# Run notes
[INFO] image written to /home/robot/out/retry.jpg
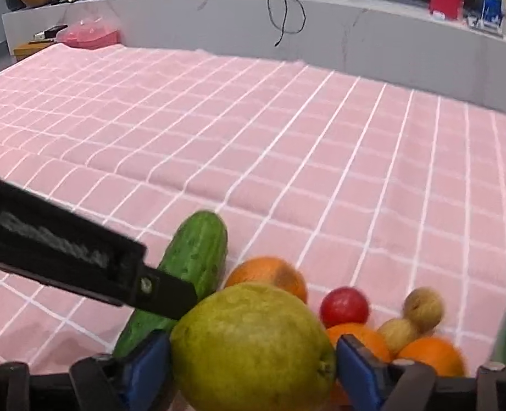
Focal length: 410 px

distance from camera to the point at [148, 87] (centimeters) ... 53
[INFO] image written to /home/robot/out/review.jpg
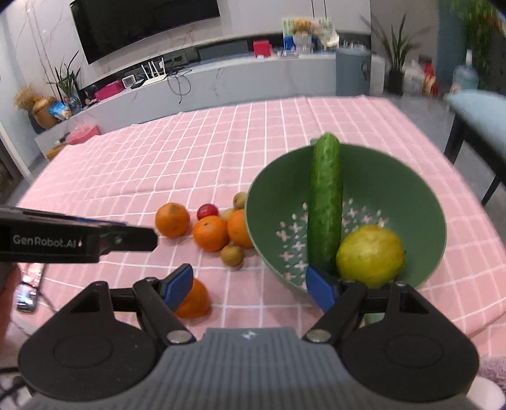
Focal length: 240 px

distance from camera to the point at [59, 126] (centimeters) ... 163
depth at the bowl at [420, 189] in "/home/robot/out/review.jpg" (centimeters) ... 20
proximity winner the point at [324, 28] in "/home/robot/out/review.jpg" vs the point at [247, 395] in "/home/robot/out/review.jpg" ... point at [247, 395] in "/home/robot/out/review.jpg"
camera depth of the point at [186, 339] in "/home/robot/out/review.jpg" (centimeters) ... 5
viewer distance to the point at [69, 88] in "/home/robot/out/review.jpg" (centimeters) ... 150
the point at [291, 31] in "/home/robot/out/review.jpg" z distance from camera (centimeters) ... 138
